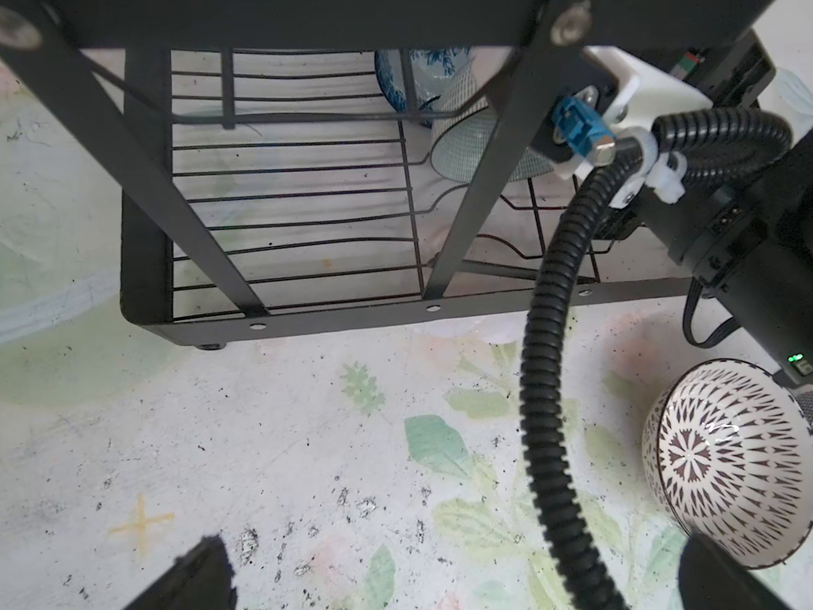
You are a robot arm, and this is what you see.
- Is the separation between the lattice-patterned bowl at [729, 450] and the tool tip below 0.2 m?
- No
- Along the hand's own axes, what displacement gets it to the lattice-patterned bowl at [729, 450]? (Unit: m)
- Shift 0.194 m right, 0.142 m down and 0.180 m forward.
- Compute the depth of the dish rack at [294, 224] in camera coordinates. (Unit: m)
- About 0.313 m from the camera.
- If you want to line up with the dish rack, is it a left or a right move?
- The answer is left.
